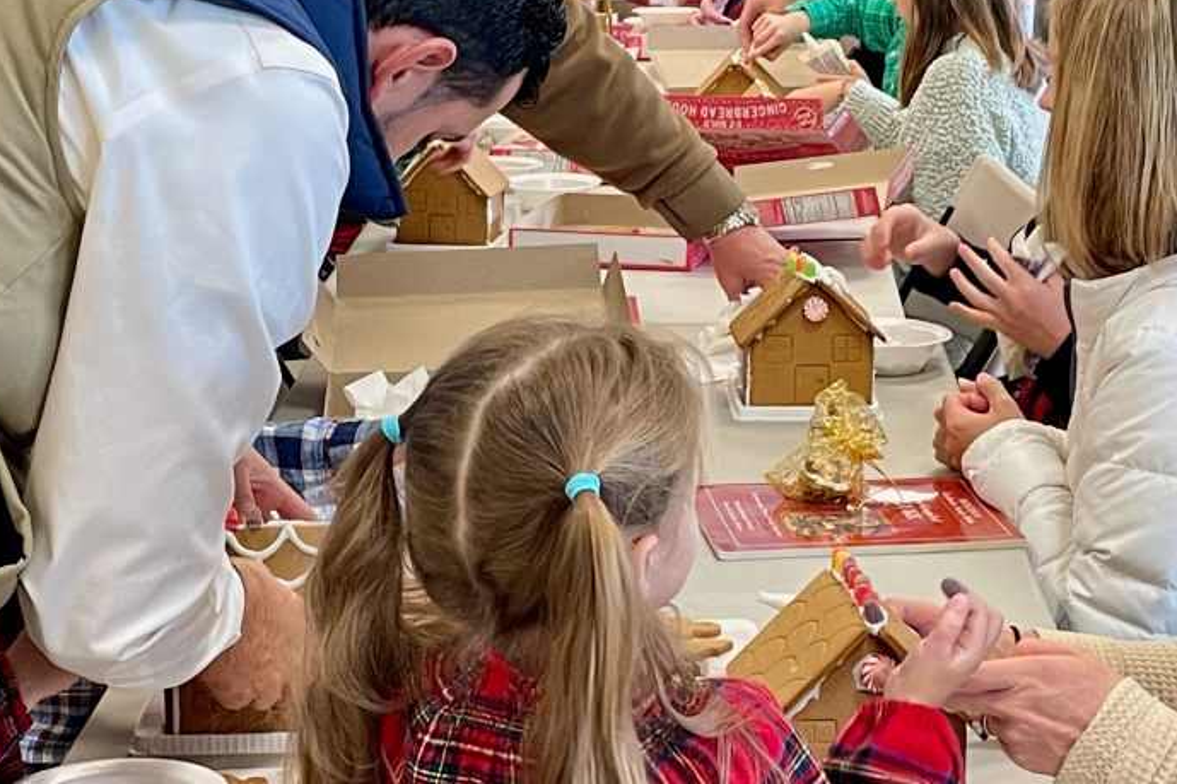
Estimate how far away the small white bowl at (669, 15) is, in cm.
532.0
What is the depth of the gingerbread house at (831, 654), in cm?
130.6
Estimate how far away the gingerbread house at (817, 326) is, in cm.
217.2
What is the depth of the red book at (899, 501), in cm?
181.1
